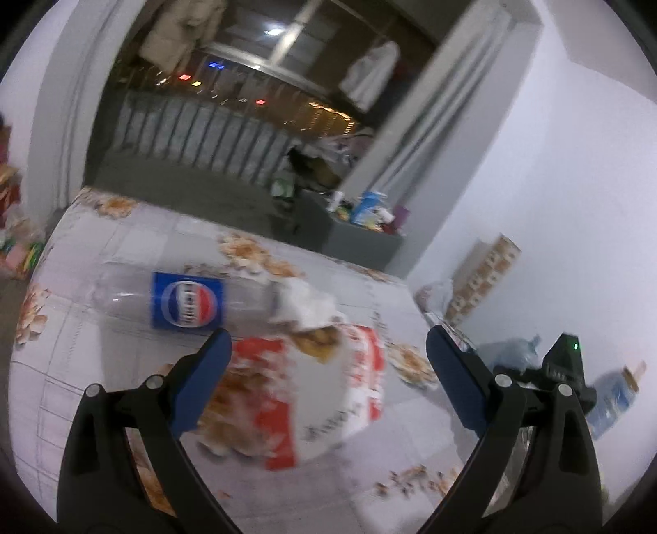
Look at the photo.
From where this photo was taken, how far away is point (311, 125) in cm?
Close to 209 cm.
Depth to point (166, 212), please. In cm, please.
I'd estimate 40 cm.
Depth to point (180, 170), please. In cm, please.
It's roughly 174 cm from the lens.
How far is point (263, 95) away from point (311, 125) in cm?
About 53 cm.
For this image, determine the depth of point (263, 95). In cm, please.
180 cm or so.
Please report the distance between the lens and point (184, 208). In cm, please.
134 cm, roughly.
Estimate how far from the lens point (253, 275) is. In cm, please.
That's 40 cm.
